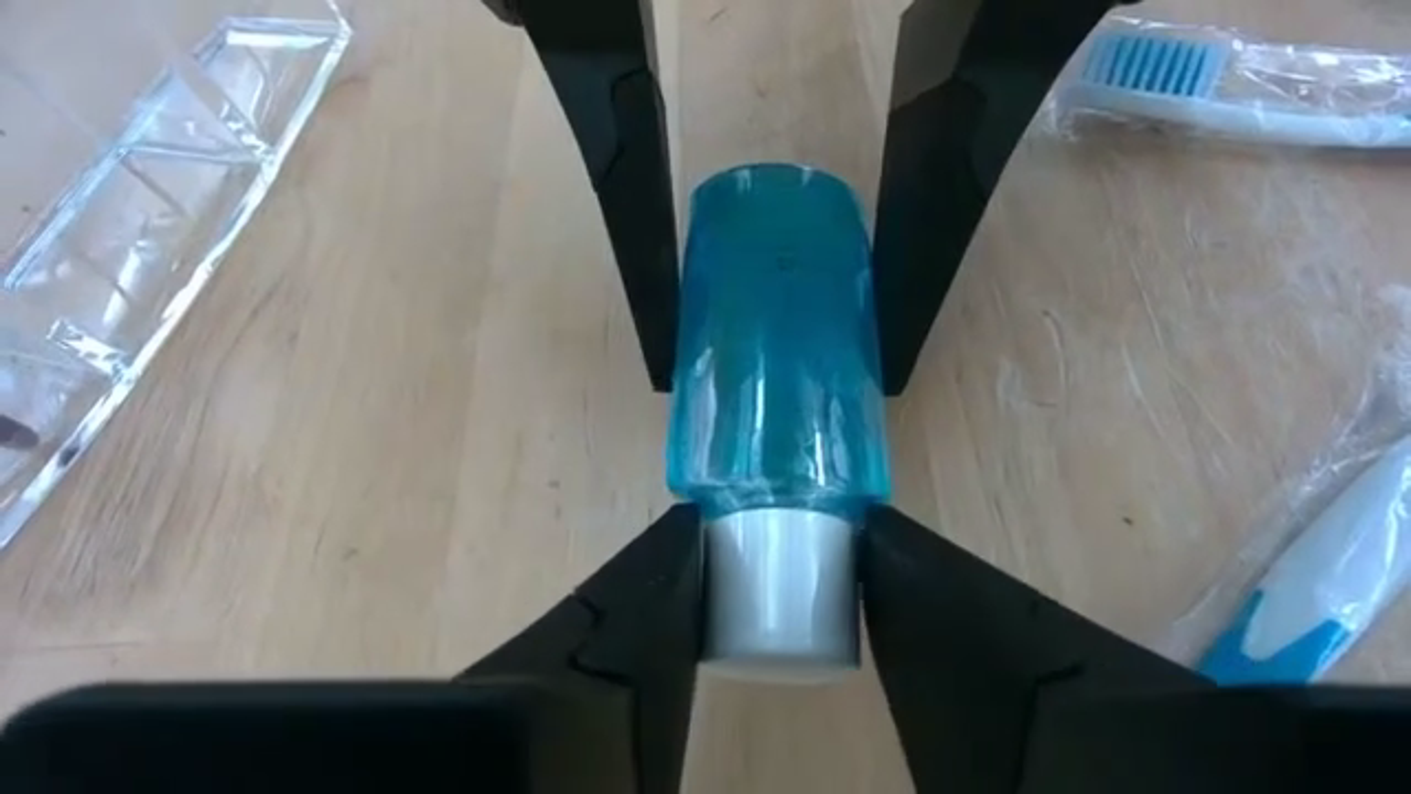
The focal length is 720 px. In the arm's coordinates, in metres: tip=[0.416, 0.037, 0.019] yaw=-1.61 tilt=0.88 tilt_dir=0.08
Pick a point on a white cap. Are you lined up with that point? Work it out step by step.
White cap: pixel (781, 585)
Spot straight below the gripper: (777, 528)
Gap right in the image ≈ 0.002 m
Gap up in the image ≈ -0.013 m
Image right, in the arm's axes = (cos(yaw), sin(yaw)) = (cos(-1.61), sin(-1.61)) = (-0.039, -0.999)
Image up, in the arm's axes = (-sin(yaw), cos(yaw)) = (0.999, -0.039)
Move = gap right × image right + gap up × image up = 0.002 × (-0.039, -0.999) + (-0.013) × (0.999, -0.039) = (-0.013, -0.001) m
New position = tip + move = (0.416, 0.037) + (-0.013, -0.001) = (0.403, 0.036) m
Length of the move = √((-0.013)² + (-0.001)²) = 0.013 m
Lined up (within 0.02 m)? 0.013 < 0.02, so yes
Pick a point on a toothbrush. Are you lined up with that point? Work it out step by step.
Toothbrush: pixel (1149, 78)
Spot straight below the gripper: (777, 528)
Gap right in the image ≈ 0.084 m
Gap up in the image ≈ 0.097 m
Image right, in the arm's axes = (cos(yaw), sin(yaw)) = (cos(-1.61), sin(-1.61)) = (-0.039, -0.999)
Image up, in the arm's axes = (-sin(yaw), cos(yaw)) = (0.999, -0.039)
Move = gap right × image right + gap up × image up = 0.084 × (-0.039, -0.999) + 0.097 × (0.999, -0.039) = (0.094, -0.088) m
New position = tip + move = (0.416, 0.037) + (0.094, -0.088) = (0.510, -0.051) m
Length of the move = √(0.094² + (-0.088)²) = 0.129 m
Lined up (within 0.02 m)? 0.129 ≥ 0.02, so no
